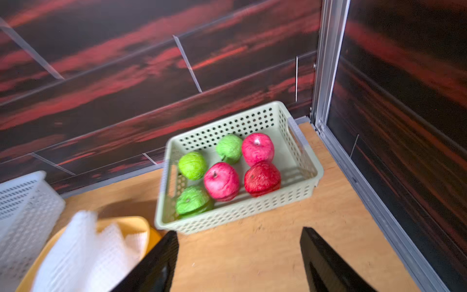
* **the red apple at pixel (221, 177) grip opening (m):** 0.065
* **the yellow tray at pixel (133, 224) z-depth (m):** 0.328
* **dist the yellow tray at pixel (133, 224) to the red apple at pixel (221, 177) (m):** 0.200
